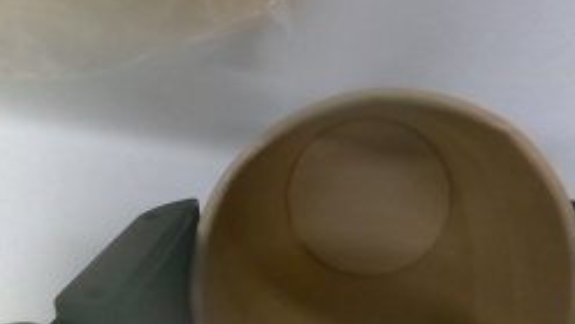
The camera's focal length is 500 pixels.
Judging by eye, the spot at pixel x=195, y=308 is 0.080 m from the camera.
Judging by eye, the spot at pixel x=555, y=149 is 0.160 m from the camera.
Judging by eye, the spot at pixel x=318, y=209 is 0.163 m from the camera.
Judging by eye, the spot at pixel x=518, y=153 is 0.075 m from the camera.
Judging by eye, the spot at pixel x=390, y=63 is 0.163 m from the camera.
Judging by eye, the spot at pixel x=446, y=84 is 0.162 m from the camera.
